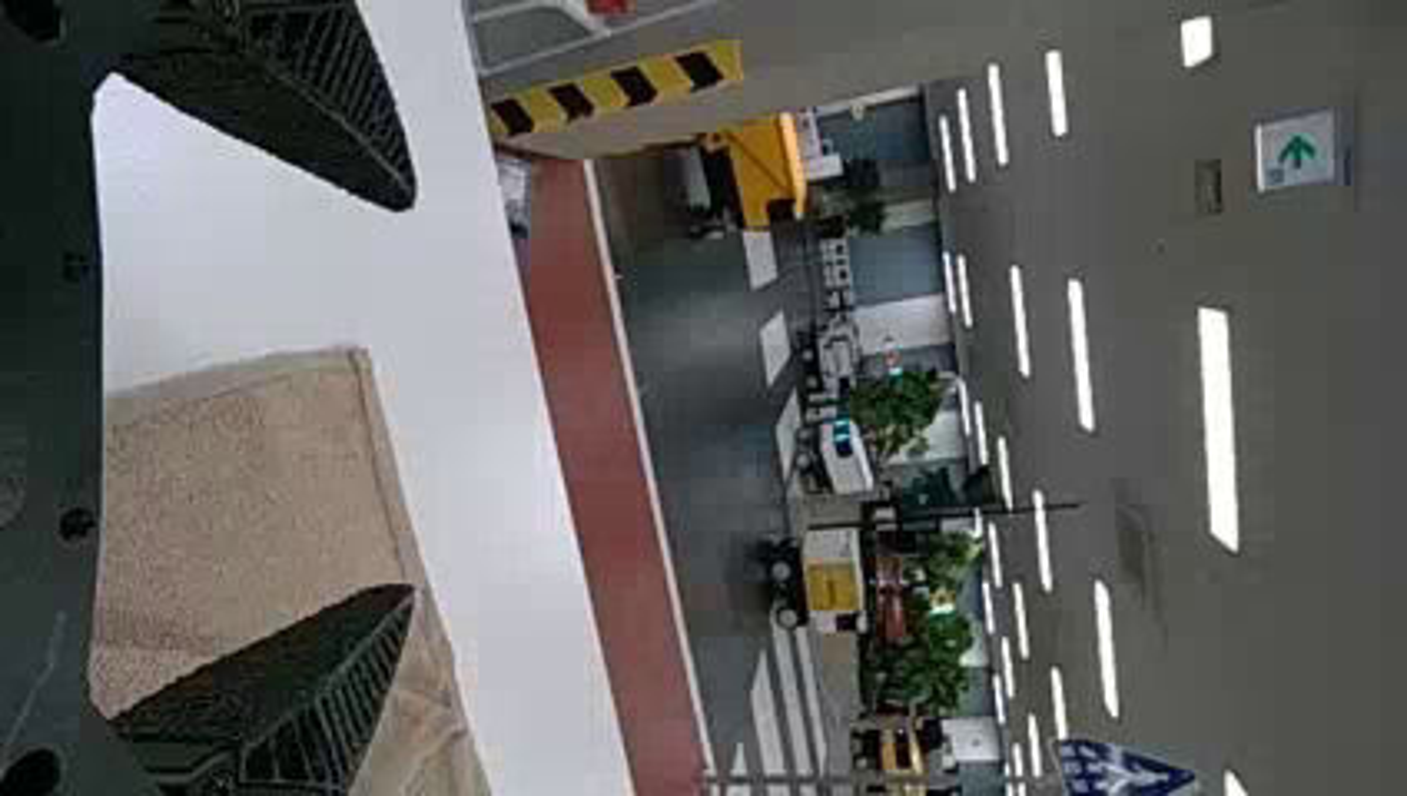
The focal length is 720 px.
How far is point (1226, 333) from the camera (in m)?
3.465
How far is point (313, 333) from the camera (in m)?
0.324
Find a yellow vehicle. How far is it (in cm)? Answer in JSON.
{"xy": [758, 150], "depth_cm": 438.8}
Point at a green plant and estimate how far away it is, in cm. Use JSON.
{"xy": [890, 406], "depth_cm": 927.3}
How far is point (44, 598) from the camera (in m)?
0.102
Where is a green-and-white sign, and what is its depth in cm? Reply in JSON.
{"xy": [1295, 140], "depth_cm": 244.3}
